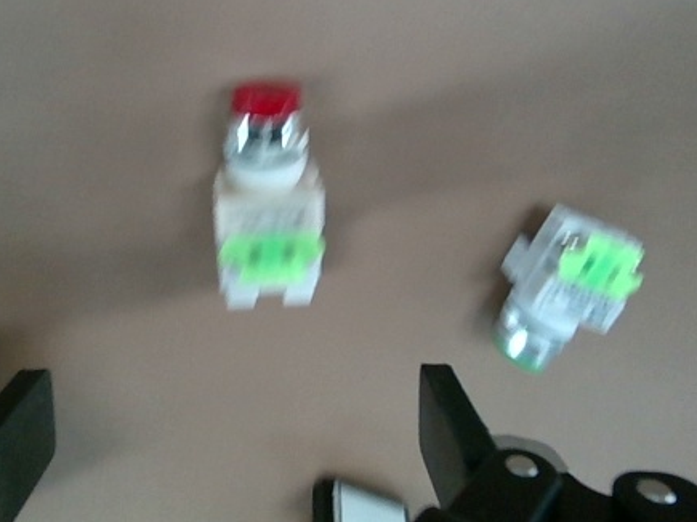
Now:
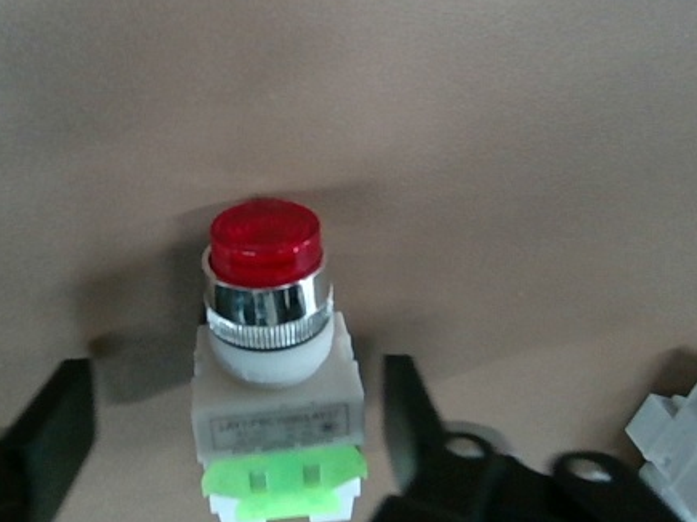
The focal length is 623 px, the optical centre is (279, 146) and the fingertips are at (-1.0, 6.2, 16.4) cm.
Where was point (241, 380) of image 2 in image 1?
[246, 191]
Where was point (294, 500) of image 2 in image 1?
[276, 275]
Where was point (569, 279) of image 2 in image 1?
[459, 151]
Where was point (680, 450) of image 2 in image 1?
[527, 269]
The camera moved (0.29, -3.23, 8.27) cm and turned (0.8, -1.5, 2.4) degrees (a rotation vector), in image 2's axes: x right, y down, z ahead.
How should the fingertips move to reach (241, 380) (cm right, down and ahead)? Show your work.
In image 1: (246, 191)
Lens distortion: small
Corrected for the turn = (246, 191) rotated by (-0.8, 1.5, -2.4) degrees = (264, 201)
Shift in y = 201 - 380 = -179 px
Pixels from centre = 201 - 146 = 55 px
Depth = (focal length * move down - pixels from centre * move ahead) / shift = (623 * (-3.23) - 55 * 8.27) / (-179) = (-2012.29 - 454.85) / (-179) = -2467.14 / (-179) = 13.8 cm
Right of the camera = (x - centre x) * depth / focal length = (241 - 279) * 13.8 / 623 = -0.8 cm
Down from the camera = (y - centre y) * depth / focal length = (380 - 146) * 13.8 / 623 = 5.2 cm
From the fingertips = (right, down, depth) - fingertips = (-0.8, 5.2, 13.8) - (-1.0, 6.2, 16.4) = (0.2, -1.0, -2.6) cm
Between the fingers? maybe
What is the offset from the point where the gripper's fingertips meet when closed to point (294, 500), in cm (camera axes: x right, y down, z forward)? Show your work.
In image 1: (276, 275)
Lens distortion: small
Corrected for the turn = (276, 275) rotated by (-0.8, 1.5, -2.4) degrees = (298, 284)
Shift in y = 284 - 500 = -216 px
Pixels from centre = 284 - 146 = 138 px
Depth = (focal length * move down - pixels from centre * move ahead) / shift = (623 * (-3.23) - 138 * 8.27) / (-216) = (-2012.29 - 1141.26) / (-216) = -3153.55 / (-216) = 14.6 cm
Right of the camera = (x - centre x) * depth / focal length = (294 - 279) * 14.6 / 623 = 0.4 cm
Down from the camera = (y - centre y) * depth / focal length = (500 - 146) * 14.6 / 623 = 8.3 cm
From the fingertips = (right, down, depth) - fingertips = (0.4, 8.3, 14.6) - (-1.0, 6.2, 16.4) = (1.4, 2.1, -1.8) cm
Between the fingers? no
